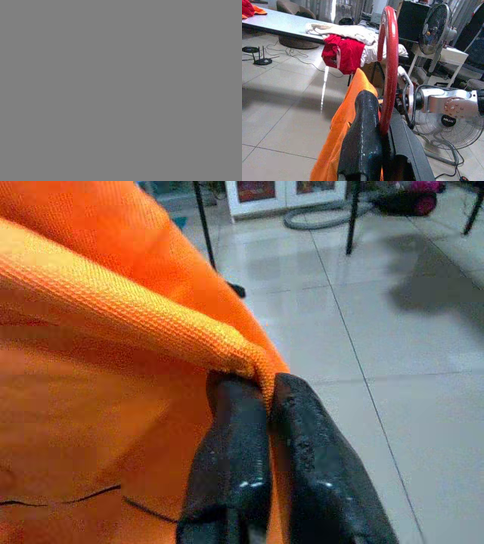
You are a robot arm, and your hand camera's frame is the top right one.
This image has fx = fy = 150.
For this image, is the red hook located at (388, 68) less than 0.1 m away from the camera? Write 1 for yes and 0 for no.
1
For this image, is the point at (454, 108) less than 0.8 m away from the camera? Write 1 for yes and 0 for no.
1
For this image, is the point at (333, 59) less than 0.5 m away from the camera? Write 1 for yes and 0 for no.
0
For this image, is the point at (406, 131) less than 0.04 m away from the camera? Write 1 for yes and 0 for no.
0
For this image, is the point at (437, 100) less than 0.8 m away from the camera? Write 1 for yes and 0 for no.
1
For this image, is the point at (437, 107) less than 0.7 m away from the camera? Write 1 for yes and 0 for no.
1
